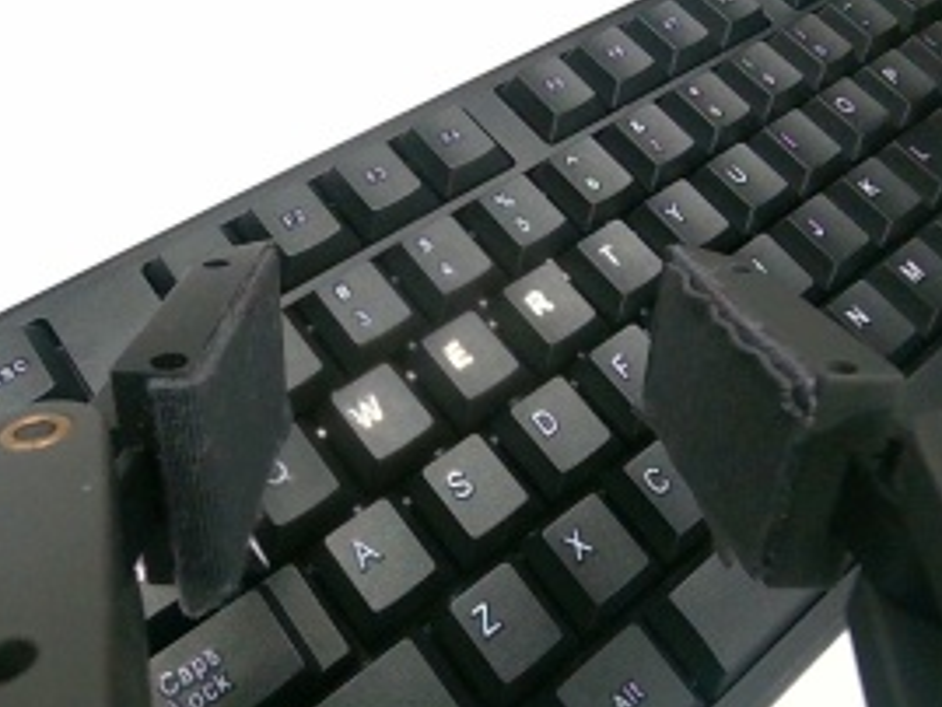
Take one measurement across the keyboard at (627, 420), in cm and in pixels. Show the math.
Real size ≈ 13.4 cm
Edges: (459, 84), (769, 704)
Size in the image = √((769 - 459)² + (704 - 84)²) = 693 px
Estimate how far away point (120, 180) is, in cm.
16.6
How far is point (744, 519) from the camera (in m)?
0.080
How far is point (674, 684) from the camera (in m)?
0.113
